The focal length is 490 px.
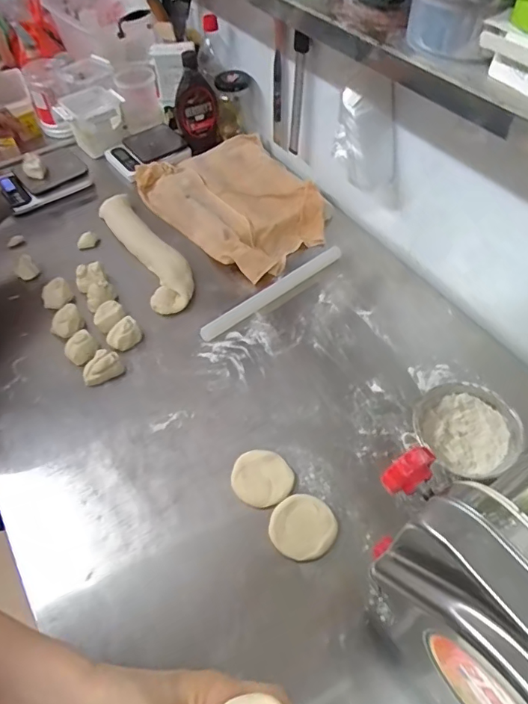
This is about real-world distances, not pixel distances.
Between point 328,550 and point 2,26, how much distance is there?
5.464 feet

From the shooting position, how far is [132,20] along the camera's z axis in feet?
3.840

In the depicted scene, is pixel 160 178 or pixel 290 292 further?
pixel 160 178

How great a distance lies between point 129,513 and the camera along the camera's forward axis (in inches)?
27.22

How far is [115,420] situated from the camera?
791mm

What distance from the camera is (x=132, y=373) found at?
0.835 m

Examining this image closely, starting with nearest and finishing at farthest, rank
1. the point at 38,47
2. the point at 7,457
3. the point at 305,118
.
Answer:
the point at 7,457
the point at 305,118
the point at 38,47

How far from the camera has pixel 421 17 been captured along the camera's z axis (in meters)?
0.491

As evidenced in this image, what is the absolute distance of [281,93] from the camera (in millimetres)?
1079

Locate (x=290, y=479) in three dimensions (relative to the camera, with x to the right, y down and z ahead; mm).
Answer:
(38, 182, 697)

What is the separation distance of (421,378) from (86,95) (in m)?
1.039

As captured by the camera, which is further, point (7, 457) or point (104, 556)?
point (7, 457)

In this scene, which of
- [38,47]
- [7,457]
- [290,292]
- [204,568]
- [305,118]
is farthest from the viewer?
[38,47]

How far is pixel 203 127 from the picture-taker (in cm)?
116.4

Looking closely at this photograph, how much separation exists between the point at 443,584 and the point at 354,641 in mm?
328

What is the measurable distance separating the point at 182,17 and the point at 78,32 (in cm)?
37.3

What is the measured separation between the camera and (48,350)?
2.944 ft

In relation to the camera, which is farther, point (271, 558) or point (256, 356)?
point (256, 356)

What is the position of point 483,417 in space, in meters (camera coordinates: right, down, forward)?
(0.329, 0.098, 0.733)

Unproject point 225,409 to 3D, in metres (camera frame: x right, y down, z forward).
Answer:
(-0.062, 0.092, 0.787)

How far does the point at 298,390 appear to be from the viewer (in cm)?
80.4

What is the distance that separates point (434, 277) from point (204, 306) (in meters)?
0.472

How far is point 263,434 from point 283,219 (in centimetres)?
47.1
